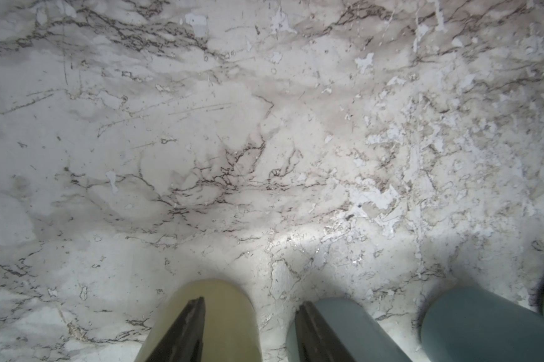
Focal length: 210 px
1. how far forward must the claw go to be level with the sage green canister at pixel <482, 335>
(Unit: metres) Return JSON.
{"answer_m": 0.019}
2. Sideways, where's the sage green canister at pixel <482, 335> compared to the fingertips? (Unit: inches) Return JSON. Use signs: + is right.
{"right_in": 6.1}
